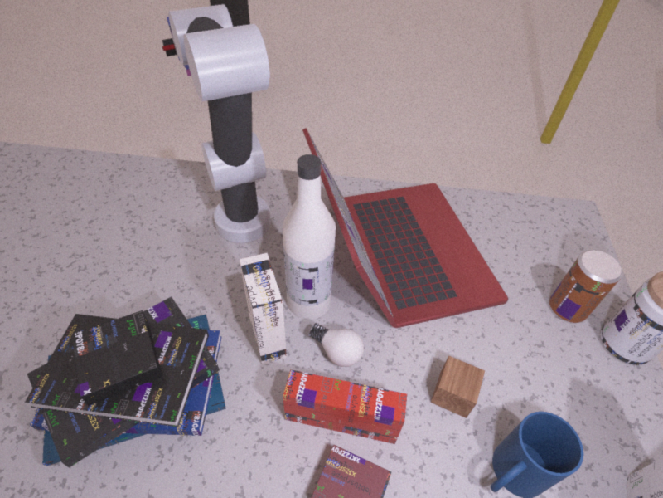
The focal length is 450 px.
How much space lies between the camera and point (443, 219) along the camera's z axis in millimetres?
911

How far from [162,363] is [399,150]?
6.519 ft

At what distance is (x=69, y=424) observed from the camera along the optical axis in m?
0.581

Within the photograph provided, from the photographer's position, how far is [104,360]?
591 mm

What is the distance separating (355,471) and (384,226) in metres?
0.460

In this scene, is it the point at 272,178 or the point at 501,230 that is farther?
the point at 272,178

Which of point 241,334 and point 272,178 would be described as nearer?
point 241,334

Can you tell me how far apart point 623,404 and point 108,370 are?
74.1 cm

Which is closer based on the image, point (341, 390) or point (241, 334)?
point (341, 390)

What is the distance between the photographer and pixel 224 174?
744 mm

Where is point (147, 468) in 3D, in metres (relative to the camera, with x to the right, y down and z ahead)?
(-0.244, 0.291, 0.599)

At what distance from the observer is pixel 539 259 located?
0.866 m

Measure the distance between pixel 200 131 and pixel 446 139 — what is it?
52.81 inches

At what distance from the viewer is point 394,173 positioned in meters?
2.269

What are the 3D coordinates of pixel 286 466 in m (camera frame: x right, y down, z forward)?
(-0.061, 0.292, 0.607)

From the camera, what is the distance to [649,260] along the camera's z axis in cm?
194.8

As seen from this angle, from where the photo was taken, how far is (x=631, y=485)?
1.959 ft
